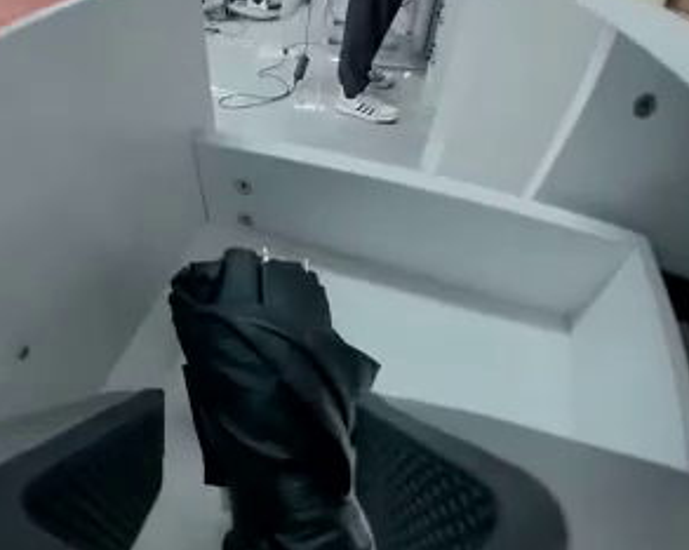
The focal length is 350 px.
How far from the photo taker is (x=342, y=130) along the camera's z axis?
135.9 centimetres

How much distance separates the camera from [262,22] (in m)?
2.107

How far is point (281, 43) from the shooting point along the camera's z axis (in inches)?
73.83

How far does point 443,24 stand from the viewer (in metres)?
1.307

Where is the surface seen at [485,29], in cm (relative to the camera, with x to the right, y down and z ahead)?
(29.9, -46.2, 59.7)

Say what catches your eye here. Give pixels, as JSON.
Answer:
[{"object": "open white drawer", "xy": [445, 238]}, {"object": "folded black umbrella", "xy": [276, 522]}]

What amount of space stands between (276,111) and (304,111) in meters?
0.123

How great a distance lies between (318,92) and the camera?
1522 mm

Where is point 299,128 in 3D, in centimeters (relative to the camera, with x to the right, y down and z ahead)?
(-16.4, -58.9, 133.9)

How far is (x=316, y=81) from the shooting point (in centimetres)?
159.5

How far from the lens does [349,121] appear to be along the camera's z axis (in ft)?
4.615

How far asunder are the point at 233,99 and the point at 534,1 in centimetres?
128.8

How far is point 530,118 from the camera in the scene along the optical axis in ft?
2.396
